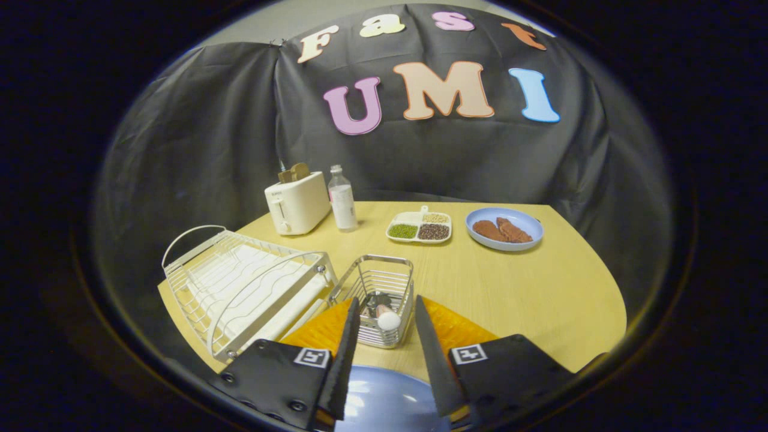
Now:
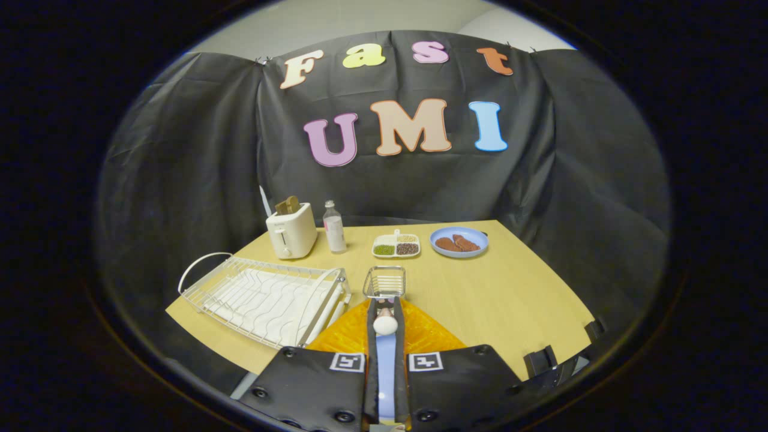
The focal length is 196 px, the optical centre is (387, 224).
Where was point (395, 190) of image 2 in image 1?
[428, 161]
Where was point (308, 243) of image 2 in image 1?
[312, 218]
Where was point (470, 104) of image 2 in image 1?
[510, 70]
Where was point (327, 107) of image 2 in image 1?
[346, 74]
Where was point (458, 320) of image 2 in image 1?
hidden
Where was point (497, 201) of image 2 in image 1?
[551, 182]
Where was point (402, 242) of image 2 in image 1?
[428, 222]
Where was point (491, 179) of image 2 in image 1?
[541, 154]
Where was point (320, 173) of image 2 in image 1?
[342, 143]
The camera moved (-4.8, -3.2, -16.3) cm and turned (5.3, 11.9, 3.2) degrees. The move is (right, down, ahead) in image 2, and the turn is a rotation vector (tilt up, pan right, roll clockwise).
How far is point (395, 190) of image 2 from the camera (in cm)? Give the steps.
In image 1: (428, 161)
Lens distortion: too large to triangulate
Estimated depth ≈ 92.5 cm
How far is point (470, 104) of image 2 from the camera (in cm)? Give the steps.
In image 1: (510, 70)
Lens distortion: too large to triangulate
Estimated depth ≈ 70.8 cm
